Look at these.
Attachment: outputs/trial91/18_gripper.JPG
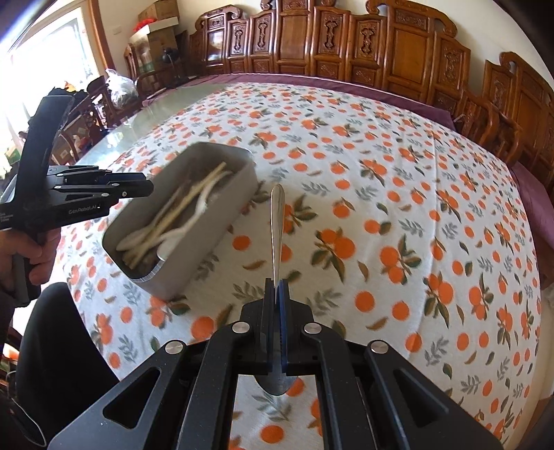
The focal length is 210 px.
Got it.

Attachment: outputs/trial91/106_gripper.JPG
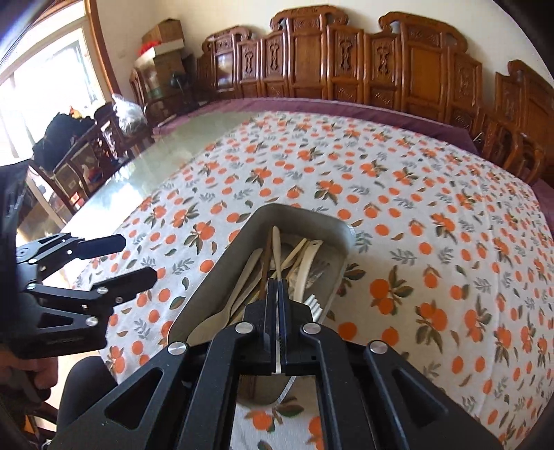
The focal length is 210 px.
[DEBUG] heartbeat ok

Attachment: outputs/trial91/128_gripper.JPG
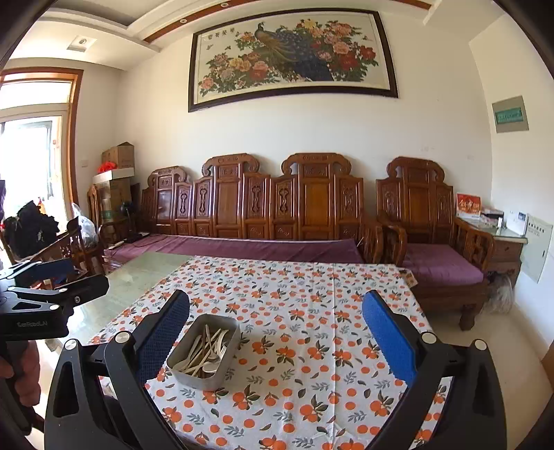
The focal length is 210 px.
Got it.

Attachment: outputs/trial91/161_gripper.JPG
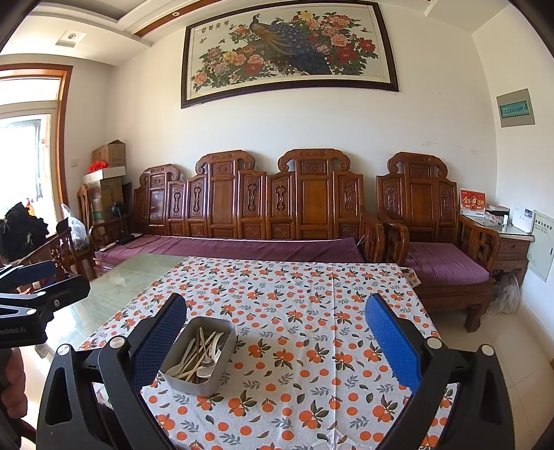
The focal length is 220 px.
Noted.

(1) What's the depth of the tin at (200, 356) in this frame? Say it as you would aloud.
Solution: forty-three centimetres
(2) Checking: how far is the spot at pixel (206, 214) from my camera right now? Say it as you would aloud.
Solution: one hundred seventy-four centimetres
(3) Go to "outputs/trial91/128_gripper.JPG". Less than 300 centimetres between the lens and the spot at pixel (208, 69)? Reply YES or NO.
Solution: YES
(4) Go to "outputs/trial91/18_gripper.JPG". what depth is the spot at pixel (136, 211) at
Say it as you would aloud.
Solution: twenty-four centimetres
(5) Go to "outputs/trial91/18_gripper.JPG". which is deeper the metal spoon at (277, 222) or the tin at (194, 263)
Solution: the tin
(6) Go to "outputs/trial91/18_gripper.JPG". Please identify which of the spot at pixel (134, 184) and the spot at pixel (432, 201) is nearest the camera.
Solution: the spot at pixel (134, 184)
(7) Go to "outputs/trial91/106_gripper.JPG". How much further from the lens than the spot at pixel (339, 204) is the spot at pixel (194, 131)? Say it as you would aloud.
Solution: thirty-six centimetres
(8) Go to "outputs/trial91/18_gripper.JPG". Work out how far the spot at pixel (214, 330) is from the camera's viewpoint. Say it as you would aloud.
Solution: nineteen centimetres
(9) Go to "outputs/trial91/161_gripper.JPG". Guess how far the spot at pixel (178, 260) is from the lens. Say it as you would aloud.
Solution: one hundred one centimetres
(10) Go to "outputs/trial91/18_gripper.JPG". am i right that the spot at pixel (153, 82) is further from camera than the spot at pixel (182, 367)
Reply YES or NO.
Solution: YES
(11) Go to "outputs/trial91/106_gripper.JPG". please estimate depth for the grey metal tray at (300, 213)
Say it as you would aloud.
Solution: twenty-six centimetres
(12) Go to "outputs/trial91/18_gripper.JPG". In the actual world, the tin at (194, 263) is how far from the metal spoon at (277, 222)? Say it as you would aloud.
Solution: twelve centimetres
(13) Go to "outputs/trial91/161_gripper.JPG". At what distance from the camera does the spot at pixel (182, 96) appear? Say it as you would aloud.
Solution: one hundred sixty-three centimetres
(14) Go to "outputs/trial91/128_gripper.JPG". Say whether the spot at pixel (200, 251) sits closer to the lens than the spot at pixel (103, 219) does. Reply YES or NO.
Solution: YES
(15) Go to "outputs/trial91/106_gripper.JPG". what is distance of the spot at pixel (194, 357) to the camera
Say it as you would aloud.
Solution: seven centimetres
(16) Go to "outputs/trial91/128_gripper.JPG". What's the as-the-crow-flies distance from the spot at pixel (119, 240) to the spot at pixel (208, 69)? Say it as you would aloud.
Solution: one hundred eighty-one centimetres
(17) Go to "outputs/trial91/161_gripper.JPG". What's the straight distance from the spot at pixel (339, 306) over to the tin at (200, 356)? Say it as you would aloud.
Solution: forty-three centimetres
